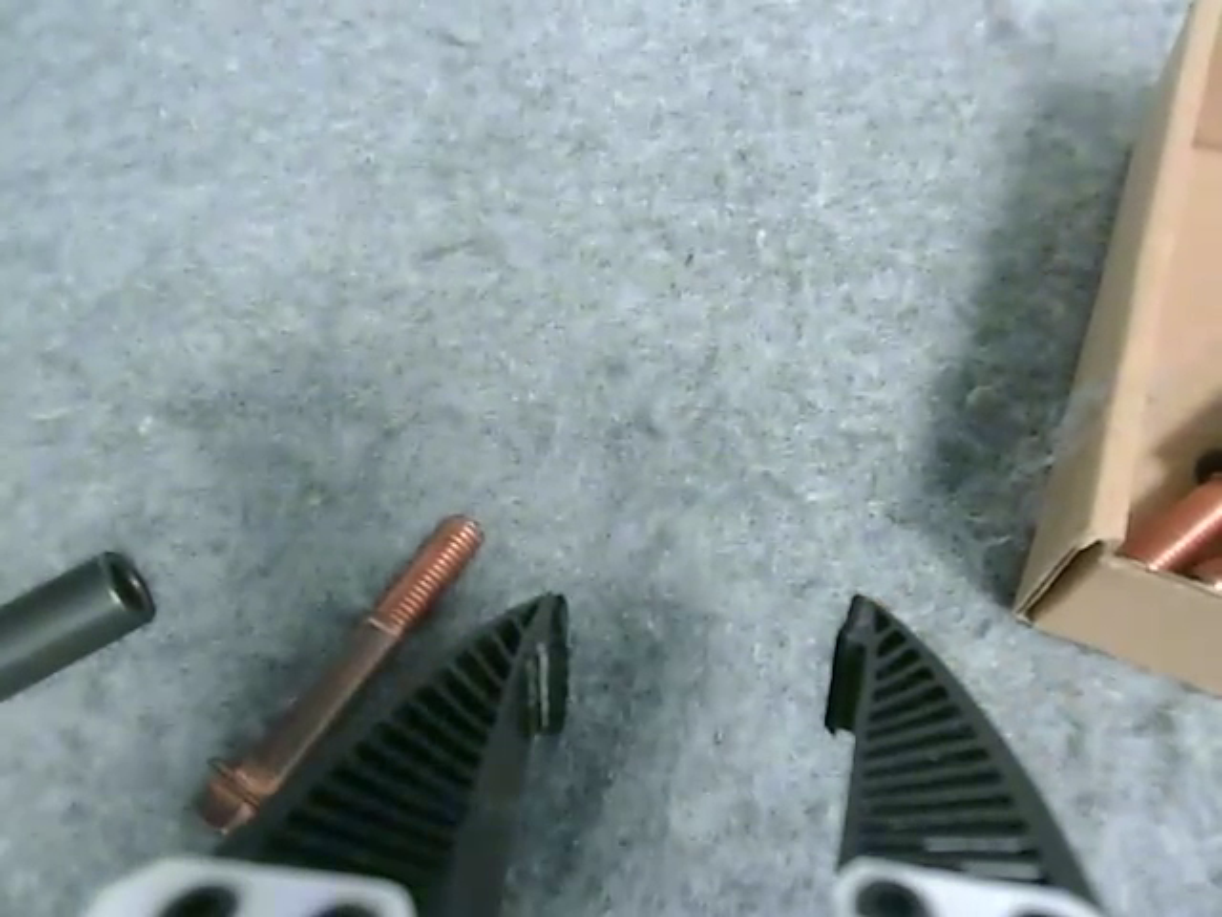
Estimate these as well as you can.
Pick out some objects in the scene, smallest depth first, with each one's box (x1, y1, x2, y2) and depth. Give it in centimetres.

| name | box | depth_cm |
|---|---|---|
| copper bolt | [199, 516, 483, 833] | 15.1 |
| cardboard box | [1016, 0, 1222, 695] | 15.3 |
| copper bolt | [1119, 474, 1222, 573] | 16.1 |
| dark grey metal tube | [0, 552, 155, 701] | 17.6 |

